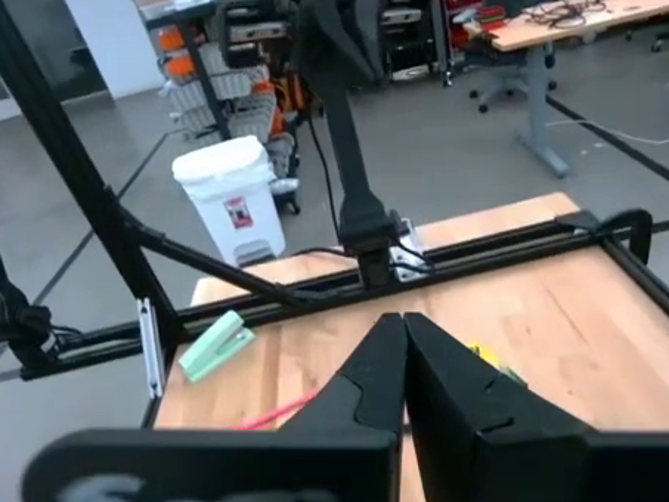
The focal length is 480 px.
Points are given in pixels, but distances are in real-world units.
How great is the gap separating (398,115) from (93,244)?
251.1cm

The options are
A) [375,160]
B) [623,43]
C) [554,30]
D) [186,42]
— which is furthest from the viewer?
[623,43]

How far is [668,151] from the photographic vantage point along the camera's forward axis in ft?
8.151

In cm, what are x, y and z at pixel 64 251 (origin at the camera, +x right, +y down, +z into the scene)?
(-183.7, 0.5, 331.2)

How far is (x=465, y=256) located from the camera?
2.632ft

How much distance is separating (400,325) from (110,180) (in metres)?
4.602

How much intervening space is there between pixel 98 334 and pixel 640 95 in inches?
142.48

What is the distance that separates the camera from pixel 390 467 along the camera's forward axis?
0.036 metres

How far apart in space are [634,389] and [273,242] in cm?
212.3

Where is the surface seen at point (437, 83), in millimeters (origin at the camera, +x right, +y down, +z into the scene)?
(971, -1567, 4421)

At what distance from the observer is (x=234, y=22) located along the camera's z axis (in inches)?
14.12

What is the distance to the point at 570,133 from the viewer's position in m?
2.945

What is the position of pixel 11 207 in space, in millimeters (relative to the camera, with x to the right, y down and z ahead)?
(-2850, -385, 4301)

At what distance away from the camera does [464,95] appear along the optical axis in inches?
156.60

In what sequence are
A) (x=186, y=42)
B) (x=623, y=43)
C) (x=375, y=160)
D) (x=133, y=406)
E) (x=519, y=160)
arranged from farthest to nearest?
(x=623, y=43)
(x=375, y=160)
(x=519, y=160)
(x=186, y=42)
(x=133, y=406)

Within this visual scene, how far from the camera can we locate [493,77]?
4084 mm

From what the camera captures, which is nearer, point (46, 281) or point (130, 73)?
point (46, 281)

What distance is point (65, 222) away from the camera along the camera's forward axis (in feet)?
12.209

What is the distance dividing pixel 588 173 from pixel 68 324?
287.7 centimetres

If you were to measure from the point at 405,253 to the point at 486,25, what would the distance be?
2.193 metres

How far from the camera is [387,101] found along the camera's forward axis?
433.2 centimetres

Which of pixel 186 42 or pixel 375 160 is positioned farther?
pixel 375 160

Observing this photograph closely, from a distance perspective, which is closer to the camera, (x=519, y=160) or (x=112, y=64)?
(x=519, y=160)
